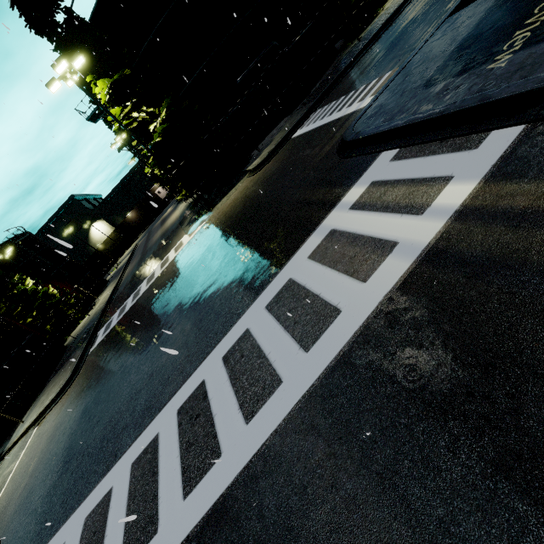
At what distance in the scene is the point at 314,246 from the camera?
596 cm

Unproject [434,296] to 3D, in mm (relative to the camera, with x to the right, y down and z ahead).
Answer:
(1958, 291, 3271)

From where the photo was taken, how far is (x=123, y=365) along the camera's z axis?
1019cm

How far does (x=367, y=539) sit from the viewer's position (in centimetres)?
231

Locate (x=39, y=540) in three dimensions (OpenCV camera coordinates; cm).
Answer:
(-538, 620, 629)

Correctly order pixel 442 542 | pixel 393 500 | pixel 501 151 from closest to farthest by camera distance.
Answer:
pixel 442 542
pixel 393 500
pixel 501 151

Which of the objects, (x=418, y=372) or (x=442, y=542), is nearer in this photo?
(x=442, y=542)

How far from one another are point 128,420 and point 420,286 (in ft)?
24.6

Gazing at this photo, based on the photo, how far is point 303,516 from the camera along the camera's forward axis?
109 inches

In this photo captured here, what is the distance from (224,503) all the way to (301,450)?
131cm

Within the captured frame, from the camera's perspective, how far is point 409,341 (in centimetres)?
314

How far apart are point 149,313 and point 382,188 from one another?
1116 centimetres

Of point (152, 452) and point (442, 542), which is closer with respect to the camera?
point (442, 542)

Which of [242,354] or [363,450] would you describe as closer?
[363,450]

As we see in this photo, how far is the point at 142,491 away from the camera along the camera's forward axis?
15.7ft

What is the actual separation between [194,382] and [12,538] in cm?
742

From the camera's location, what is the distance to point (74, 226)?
6256 cm

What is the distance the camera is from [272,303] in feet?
18.7

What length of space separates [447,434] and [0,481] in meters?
18.0

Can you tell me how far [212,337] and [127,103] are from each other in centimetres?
1613

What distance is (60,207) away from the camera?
59.8 meters

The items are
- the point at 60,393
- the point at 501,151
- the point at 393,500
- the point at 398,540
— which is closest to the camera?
the point at 398,540

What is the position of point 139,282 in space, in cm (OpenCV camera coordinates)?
(-992, 80, 2042)
